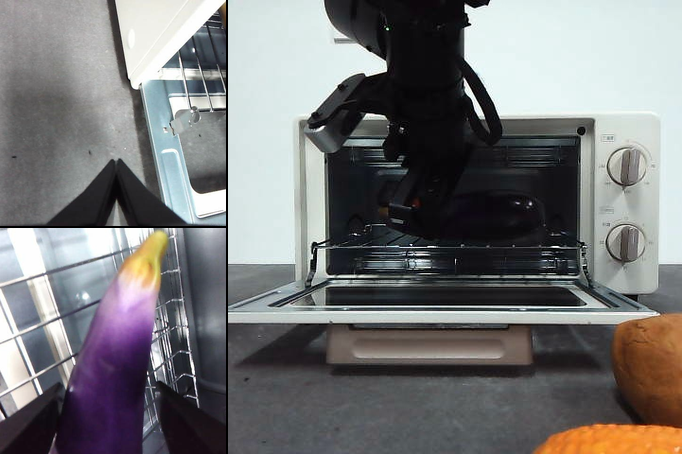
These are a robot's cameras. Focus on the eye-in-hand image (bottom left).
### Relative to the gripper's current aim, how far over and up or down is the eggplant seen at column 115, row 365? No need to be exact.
Right by 0 cm, up by 2 cm.

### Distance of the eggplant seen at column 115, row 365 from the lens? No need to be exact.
10 cm.

